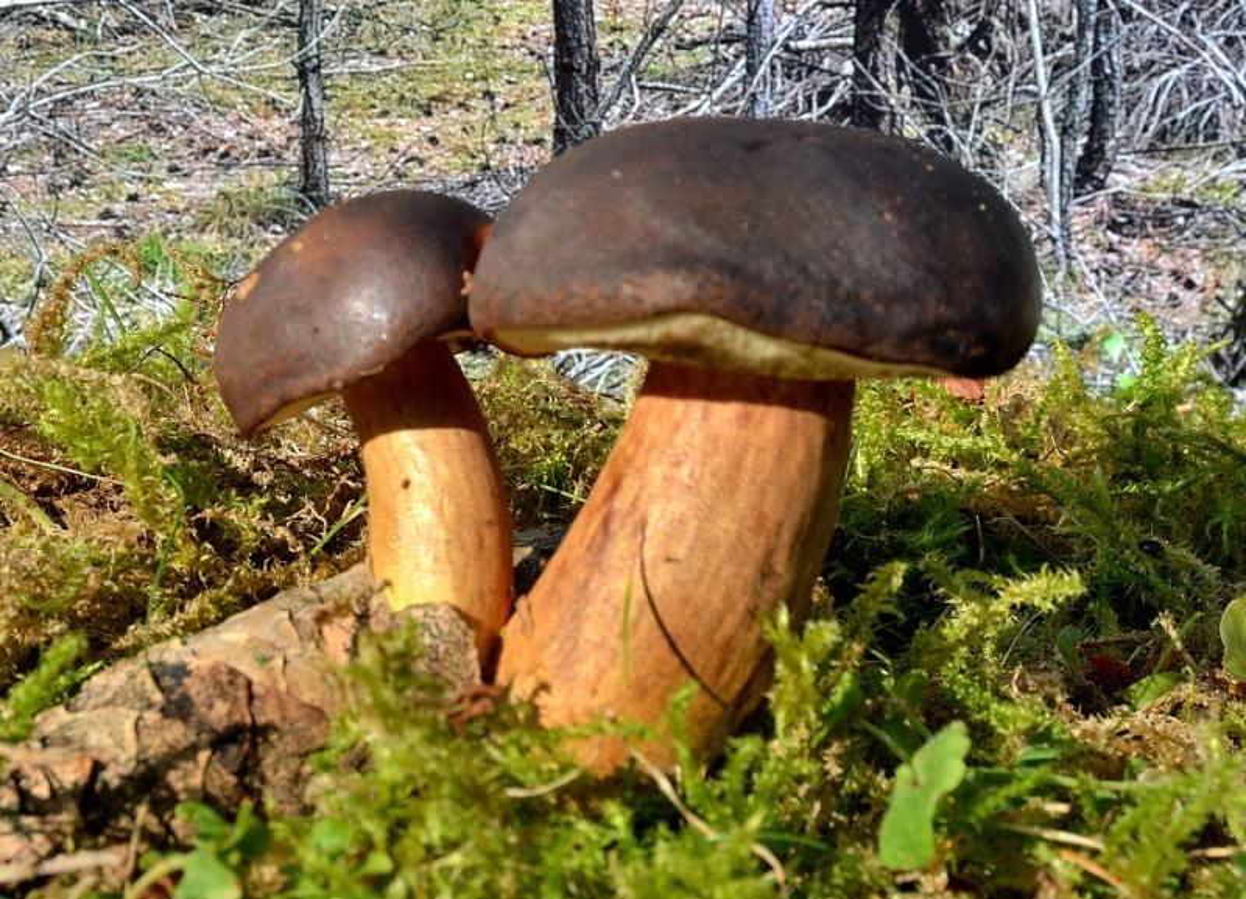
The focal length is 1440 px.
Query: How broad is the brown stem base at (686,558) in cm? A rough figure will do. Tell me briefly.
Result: Close to 4 centimetres.
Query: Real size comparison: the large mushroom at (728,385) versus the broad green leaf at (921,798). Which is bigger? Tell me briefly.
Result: Looks like the large mushroom.
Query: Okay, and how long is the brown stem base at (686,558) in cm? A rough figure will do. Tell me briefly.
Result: It comes to about 7 centimetres.
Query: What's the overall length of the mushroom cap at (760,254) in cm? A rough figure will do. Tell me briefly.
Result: Roughly 8 centimetres at its longest.
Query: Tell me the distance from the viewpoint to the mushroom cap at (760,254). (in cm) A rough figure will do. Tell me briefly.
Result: I'd say 22 centimetres.
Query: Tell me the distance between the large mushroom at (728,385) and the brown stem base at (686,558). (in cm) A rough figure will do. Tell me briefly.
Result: Somewhere around 3 centimetres.
